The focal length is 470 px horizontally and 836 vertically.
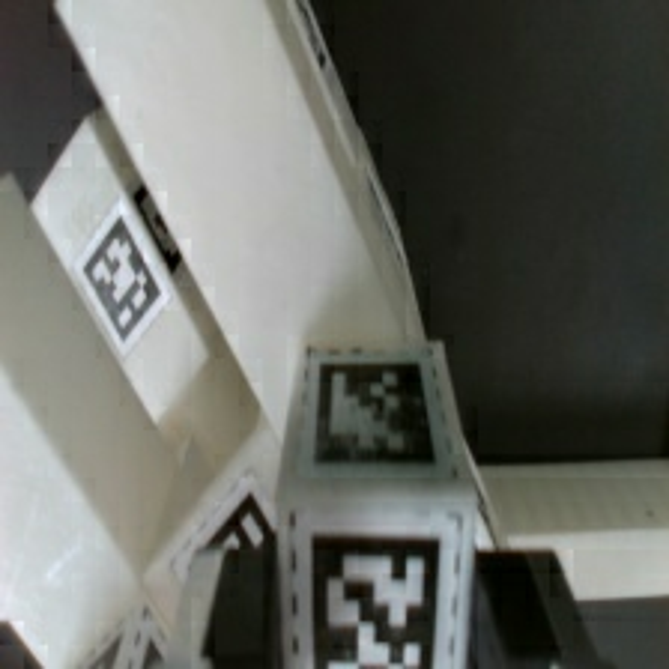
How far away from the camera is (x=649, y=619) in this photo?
9.62 inches

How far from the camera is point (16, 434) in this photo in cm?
10.3

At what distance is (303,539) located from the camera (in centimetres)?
7.0

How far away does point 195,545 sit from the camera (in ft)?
0.369

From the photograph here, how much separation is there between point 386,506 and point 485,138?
0.144m

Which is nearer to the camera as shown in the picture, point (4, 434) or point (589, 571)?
point (4, 434)

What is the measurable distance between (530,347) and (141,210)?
0.535 feet

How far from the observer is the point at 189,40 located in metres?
0.085

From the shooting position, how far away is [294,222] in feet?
0.305

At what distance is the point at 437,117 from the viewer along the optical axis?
0.188 metres

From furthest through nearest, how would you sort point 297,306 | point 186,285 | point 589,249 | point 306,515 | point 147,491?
point 589,249, point 186,285, point 147,491, point 297,306, point 306,515

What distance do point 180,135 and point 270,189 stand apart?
0.018 meters

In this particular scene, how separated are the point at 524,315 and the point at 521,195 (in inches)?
1.20

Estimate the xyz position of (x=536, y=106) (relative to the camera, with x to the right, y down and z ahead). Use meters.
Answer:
(0.078, -0.050, 0.187)

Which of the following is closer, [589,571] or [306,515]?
[306,515]

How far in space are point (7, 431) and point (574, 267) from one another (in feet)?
0.660

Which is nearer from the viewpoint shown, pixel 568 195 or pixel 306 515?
pixel 306 515

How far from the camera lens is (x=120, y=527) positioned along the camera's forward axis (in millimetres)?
113

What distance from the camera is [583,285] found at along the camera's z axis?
20.4 centimetres

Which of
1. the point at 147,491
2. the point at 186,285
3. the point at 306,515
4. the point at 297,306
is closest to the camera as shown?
the point at 306,515

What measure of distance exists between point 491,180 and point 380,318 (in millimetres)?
116

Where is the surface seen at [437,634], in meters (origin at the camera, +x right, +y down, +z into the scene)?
(0.015, 0.027, 0.074)

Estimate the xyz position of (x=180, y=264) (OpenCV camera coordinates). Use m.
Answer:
(-0.060, -0.014, 0.178)
